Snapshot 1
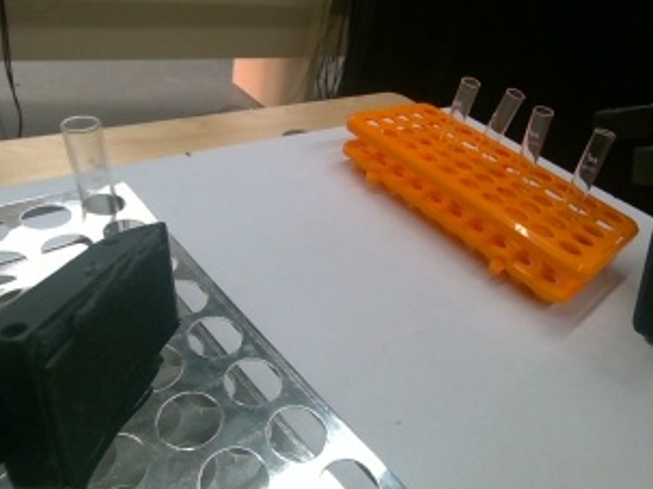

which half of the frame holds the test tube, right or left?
left

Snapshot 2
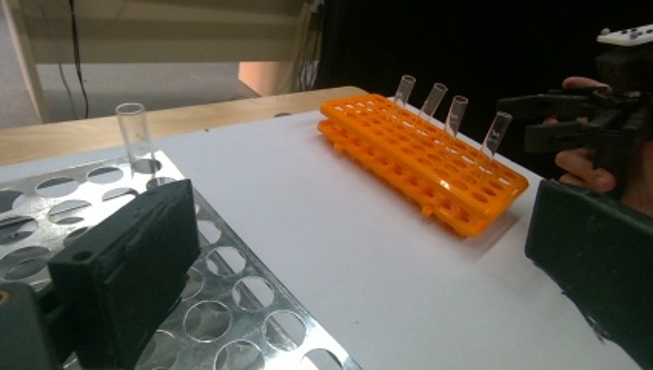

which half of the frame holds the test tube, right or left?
left

